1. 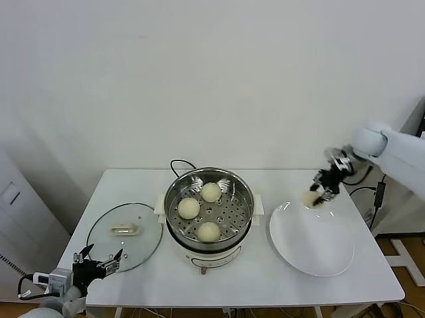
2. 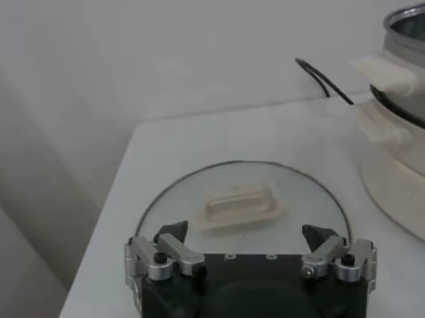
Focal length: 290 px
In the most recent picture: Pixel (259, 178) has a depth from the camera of 44.5 cm.
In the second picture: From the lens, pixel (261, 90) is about 63.0 cm away.
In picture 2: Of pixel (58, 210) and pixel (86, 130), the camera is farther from pixel (58, 210).
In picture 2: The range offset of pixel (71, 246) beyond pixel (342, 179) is 46.0 cm.
